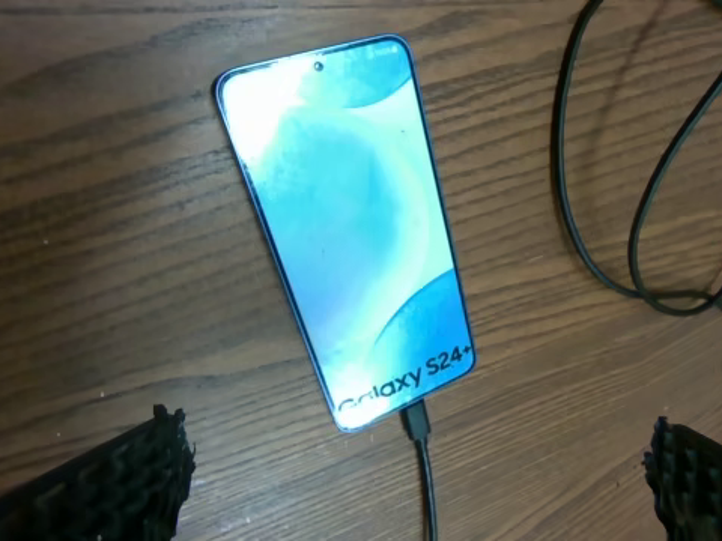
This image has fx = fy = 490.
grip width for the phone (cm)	7.4
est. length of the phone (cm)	15.5
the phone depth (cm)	18.0
